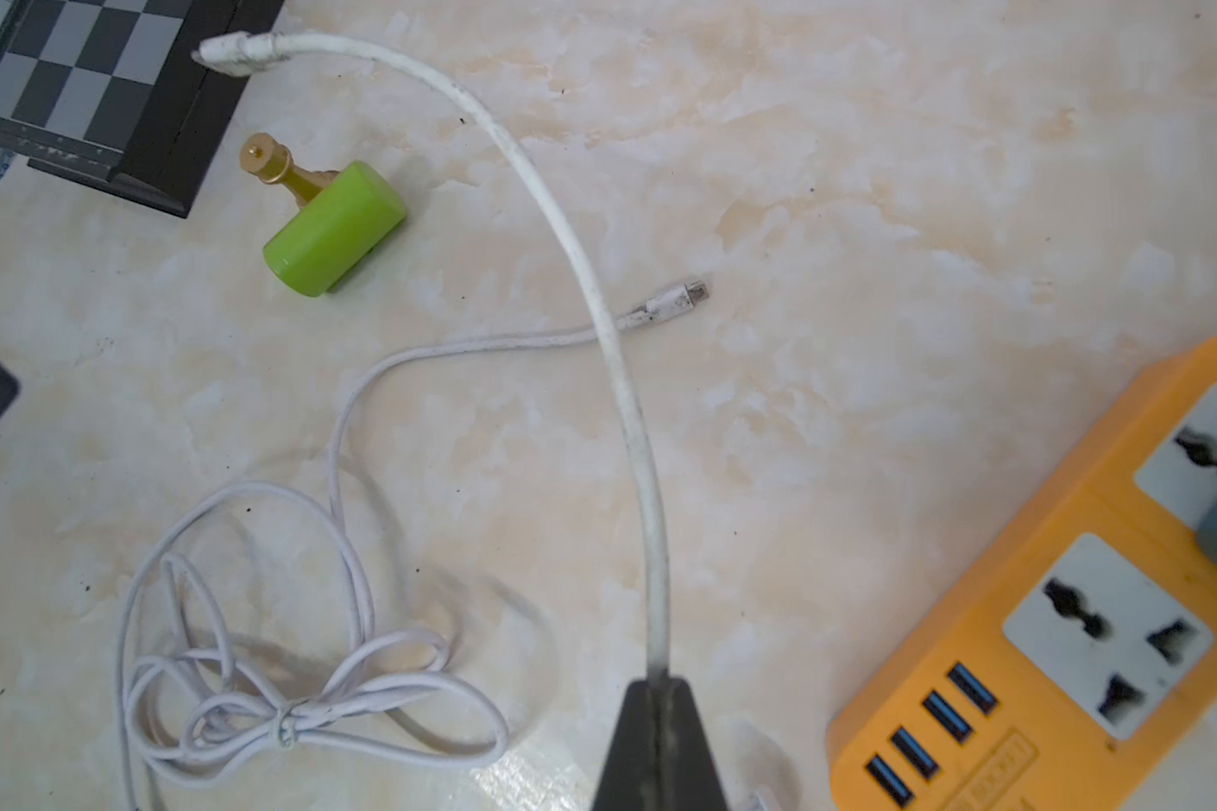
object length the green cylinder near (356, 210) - 6 centimetres
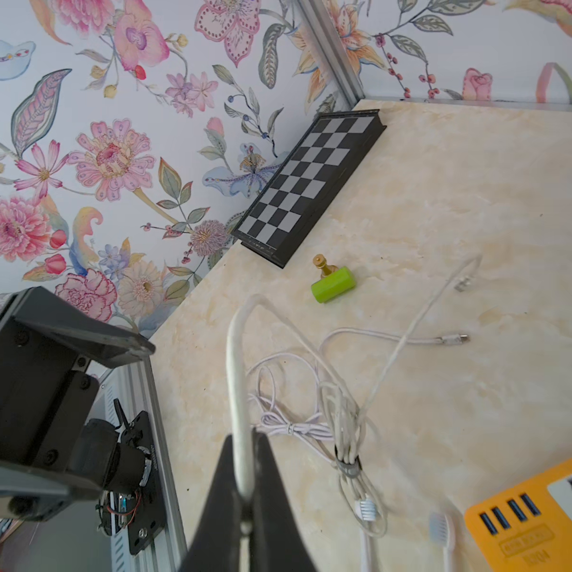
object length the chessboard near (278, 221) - 32 centimetres
